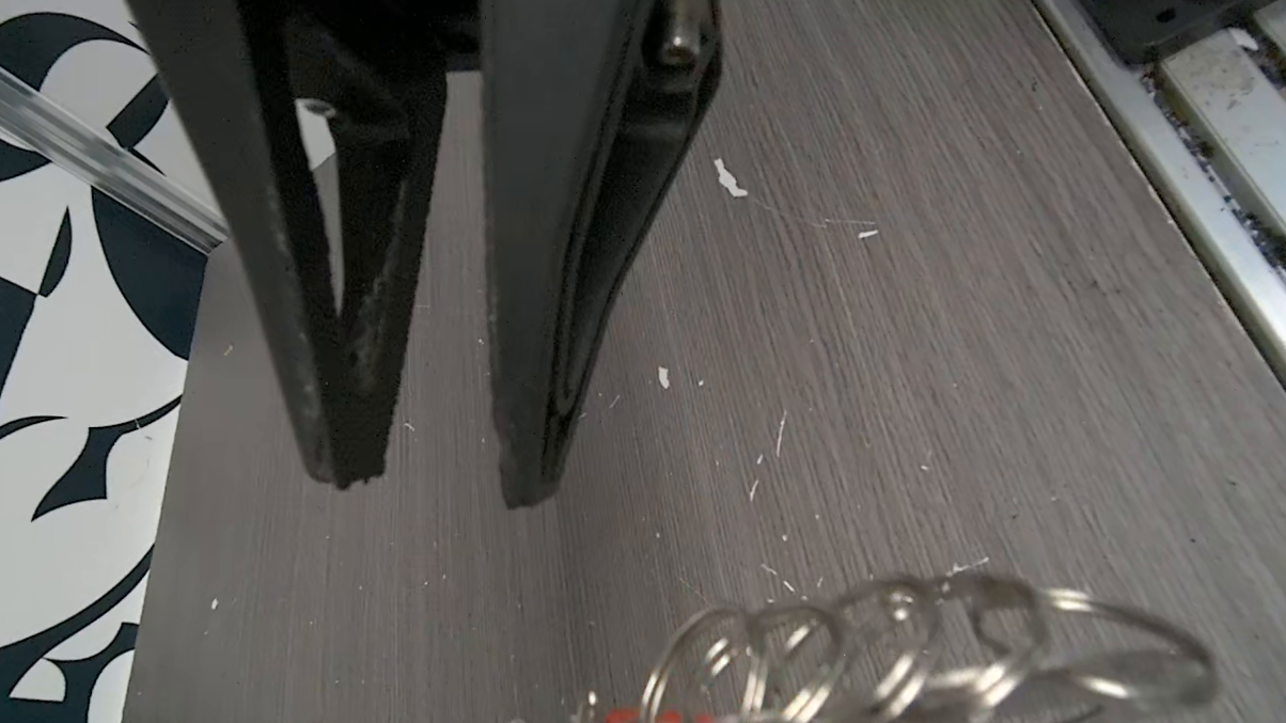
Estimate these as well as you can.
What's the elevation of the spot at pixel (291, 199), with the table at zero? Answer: It's 10.1 inches up.
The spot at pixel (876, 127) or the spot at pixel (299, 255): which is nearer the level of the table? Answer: The spot at pixel (876, 127) is lower.
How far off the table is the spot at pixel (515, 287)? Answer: It's 9.5 inches up.
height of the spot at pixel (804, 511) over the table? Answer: It's 0.0 inches up.
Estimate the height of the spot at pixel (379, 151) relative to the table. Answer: Its height is 9.4 inches.
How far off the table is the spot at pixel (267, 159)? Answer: Its height is 10.3 inches.
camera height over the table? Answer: The camera is at 11.7 inches.
